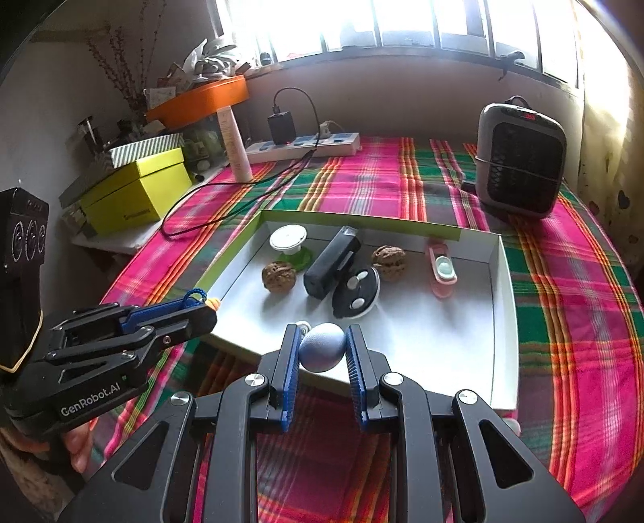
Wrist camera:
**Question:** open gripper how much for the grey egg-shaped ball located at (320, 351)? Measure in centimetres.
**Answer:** 2.5 cm

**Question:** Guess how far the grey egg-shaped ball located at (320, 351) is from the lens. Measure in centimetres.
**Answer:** 10.7 cm

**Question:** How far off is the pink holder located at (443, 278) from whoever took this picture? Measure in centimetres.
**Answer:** 17.0 cm

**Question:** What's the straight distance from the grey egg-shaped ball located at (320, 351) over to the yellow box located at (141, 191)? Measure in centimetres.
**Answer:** 44.9 cm

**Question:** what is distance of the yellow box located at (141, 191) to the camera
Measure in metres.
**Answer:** 0.353 m

